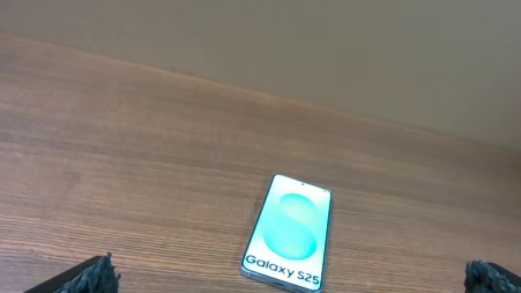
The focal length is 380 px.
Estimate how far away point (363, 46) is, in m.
0.600
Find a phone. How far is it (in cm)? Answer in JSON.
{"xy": [283, 258], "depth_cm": 32.1}
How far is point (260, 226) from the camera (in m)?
0.347
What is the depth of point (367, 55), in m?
0.608
